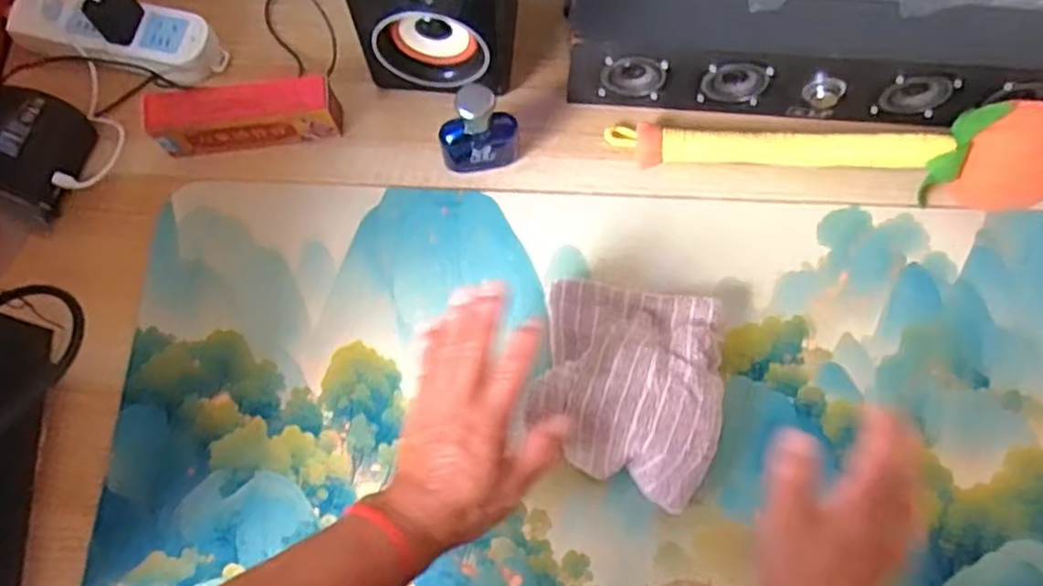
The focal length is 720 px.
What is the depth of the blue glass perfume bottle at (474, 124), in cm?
55.2
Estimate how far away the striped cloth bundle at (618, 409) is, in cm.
50.5
